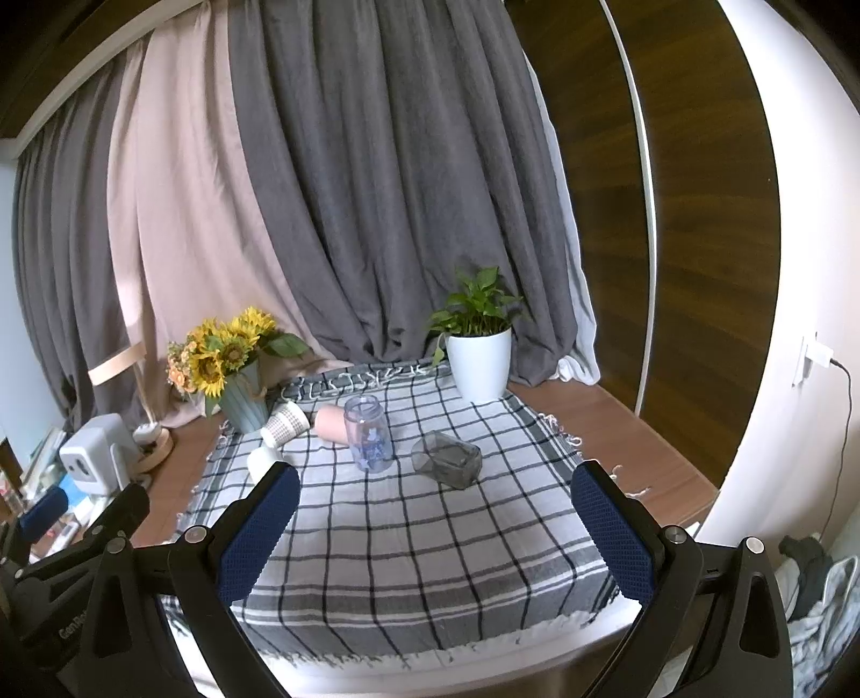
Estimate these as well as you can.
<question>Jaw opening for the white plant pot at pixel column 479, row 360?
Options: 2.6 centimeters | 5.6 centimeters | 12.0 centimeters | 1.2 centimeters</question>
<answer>12.0 centimeters</answer>
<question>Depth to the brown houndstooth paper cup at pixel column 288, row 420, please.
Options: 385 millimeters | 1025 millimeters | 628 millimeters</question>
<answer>628 millimeters</answer>
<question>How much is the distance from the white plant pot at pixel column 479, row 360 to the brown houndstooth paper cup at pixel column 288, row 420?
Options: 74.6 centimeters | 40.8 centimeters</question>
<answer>40.8 centimeters</answer>
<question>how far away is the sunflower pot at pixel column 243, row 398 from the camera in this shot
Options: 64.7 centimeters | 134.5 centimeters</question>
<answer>64.7 centimeters</answer>
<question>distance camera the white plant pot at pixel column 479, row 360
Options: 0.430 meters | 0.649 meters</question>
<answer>0.649 meters</answer>
